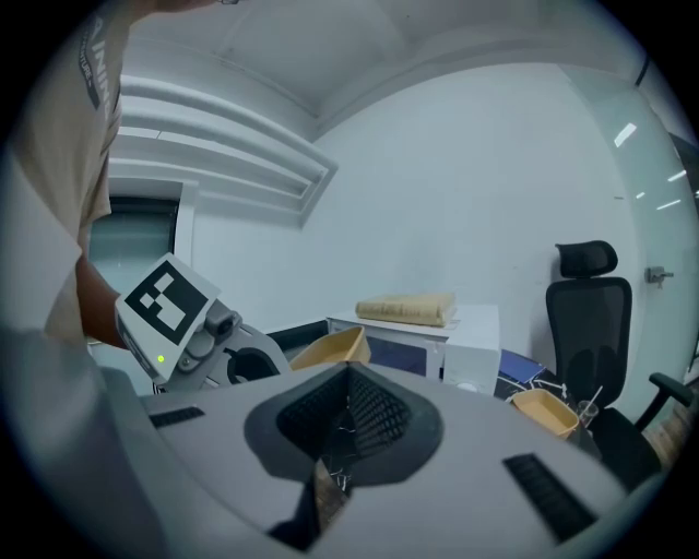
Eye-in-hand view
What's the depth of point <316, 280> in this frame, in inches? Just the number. 54.4
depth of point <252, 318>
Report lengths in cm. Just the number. 112.5
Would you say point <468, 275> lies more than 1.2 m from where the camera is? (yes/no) no
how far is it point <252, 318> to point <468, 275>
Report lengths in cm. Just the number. 142.3
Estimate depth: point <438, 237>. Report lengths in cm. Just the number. 80.2
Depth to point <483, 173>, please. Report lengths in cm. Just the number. 62.7
